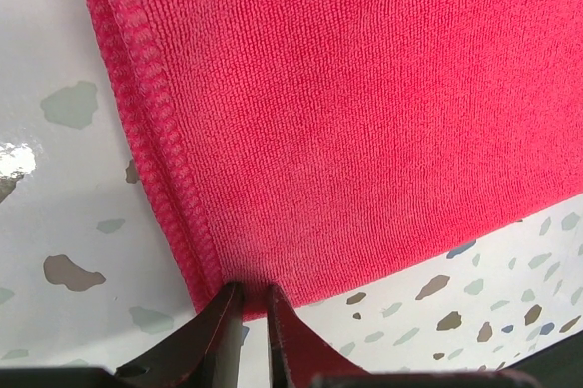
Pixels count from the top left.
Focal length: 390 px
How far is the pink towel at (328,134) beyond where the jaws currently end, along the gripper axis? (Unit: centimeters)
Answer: 2.9 centimeters
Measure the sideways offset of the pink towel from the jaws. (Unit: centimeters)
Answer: 2.7 centimeters right
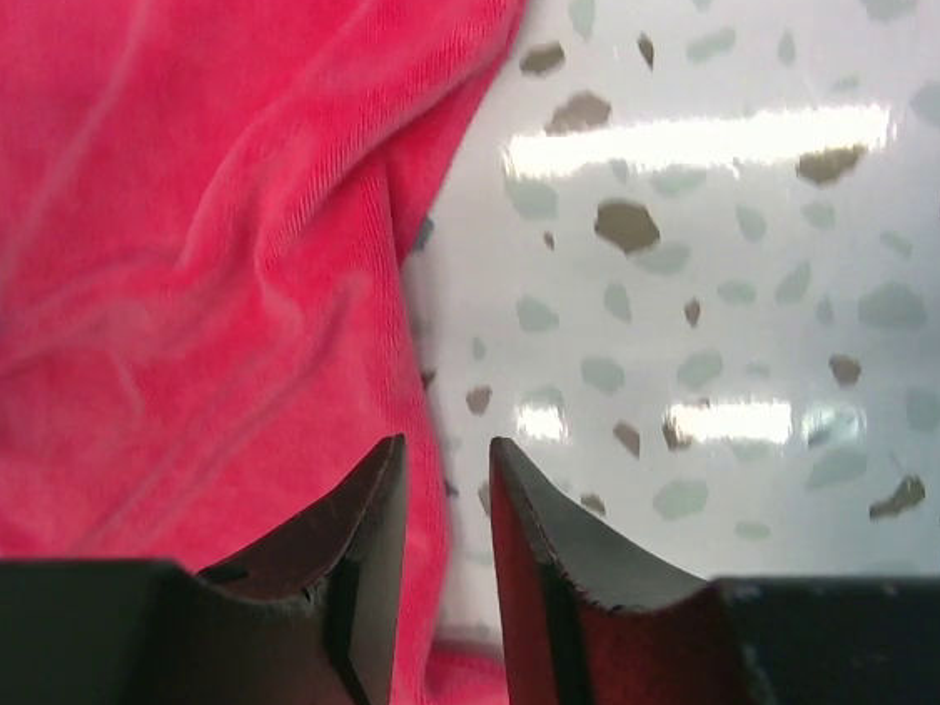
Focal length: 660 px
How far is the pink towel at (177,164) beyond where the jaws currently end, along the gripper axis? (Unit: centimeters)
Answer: 12.9 centimeters
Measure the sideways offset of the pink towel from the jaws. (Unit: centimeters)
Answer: 9.9 centimeters left
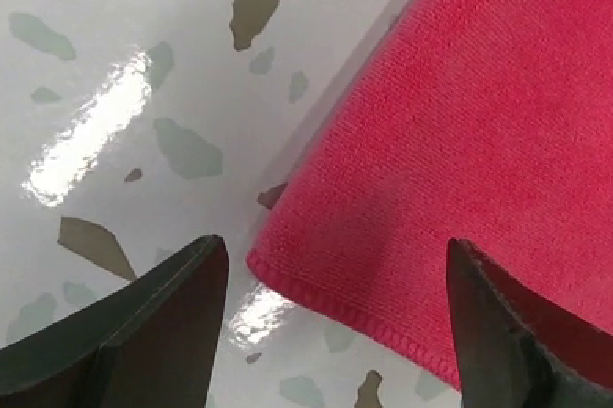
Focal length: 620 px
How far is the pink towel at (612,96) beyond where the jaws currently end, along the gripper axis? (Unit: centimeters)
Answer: 5.0 centimeters
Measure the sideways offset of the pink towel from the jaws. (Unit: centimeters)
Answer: 8.0 centimeters right
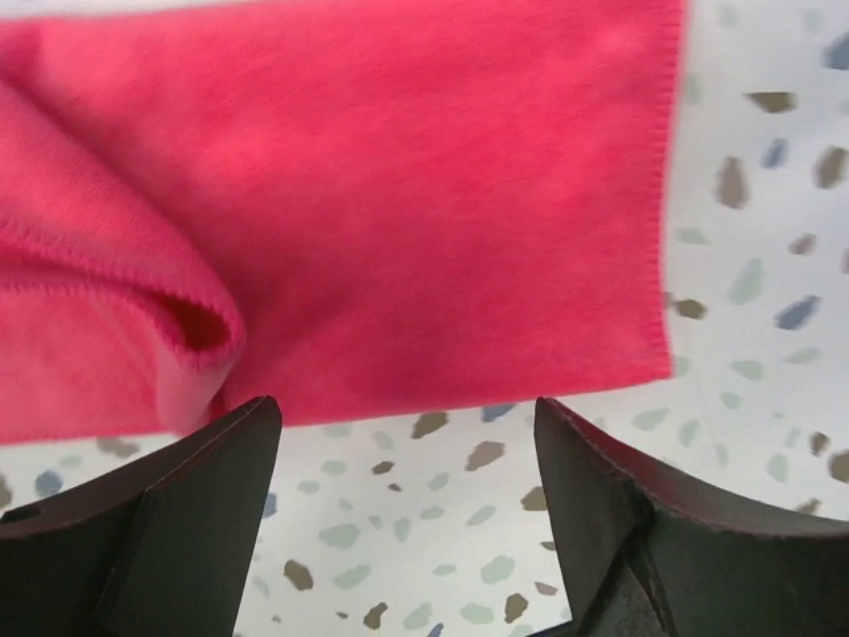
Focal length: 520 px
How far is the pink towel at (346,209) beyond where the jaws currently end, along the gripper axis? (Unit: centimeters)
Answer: 7.5 centimeters
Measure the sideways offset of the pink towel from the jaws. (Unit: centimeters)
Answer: 2.2 centimeters left
